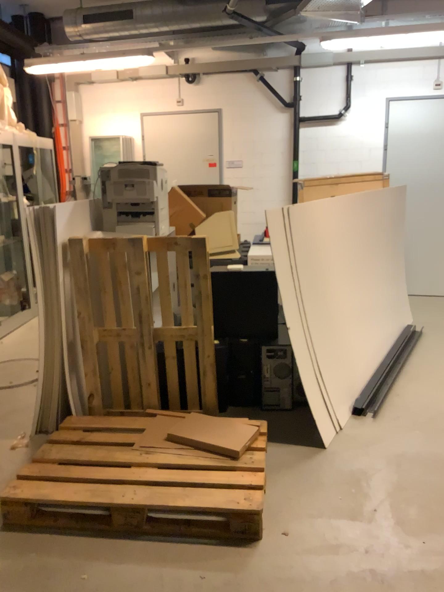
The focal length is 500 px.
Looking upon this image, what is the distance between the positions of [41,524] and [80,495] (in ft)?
0.76

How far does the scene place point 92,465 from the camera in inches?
96.7

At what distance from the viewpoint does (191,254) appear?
2.85 metres

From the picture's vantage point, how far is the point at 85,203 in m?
3.35

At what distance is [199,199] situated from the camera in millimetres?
4766

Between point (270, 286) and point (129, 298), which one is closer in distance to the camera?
point (129, 298)

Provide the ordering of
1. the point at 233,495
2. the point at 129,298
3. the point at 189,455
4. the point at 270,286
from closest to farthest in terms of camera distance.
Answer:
the point at 233,495 < the point at 189,455 < the point at 129,298 < the point at 270,286

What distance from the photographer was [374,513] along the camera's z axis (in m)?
2.28

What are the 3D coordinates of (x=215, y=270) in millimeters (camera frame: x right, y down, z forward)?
(-40, -127, 3332)

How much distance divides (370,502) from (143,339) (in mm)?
1552

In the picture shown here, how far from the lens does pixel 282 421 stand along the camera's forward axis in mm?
3148

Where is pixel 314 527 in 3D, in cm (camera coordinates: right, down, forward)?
(41, 105, 220)

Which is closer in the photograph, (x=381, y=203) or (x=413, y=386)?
(x=413, y=386)

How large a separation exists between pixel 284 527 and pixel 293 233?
162 centimetres

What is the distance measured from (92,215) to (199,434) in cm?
169

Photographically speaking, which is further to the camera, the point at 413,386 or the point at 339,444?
the point at 413,386

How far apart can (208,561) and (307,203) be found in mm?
2158

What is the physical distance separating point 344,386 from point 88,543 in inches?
75.4

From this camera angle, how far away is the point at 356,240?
3.92m

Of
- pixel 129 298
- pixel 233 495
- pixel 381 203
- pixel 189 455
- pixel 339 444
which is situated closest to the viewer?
pixel 233 495

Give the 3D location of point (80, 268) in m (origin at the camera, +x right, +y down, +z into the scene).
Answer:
(-0.85, -0.13, 2.99)

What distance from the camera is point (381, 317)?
4.35 m

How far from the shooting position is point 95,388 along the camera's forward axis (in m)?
3.14
